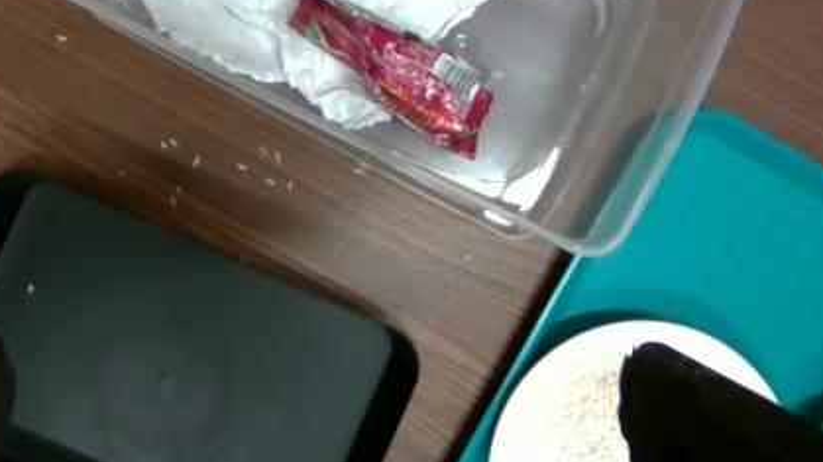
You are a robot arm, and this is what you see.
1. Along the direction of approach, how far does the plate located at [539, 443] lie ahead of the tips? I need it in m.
0.20 metres
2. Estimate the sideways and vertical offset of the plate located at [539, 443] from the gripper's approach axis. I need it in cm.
Right by 13 centimetres, down by 27 centimetres
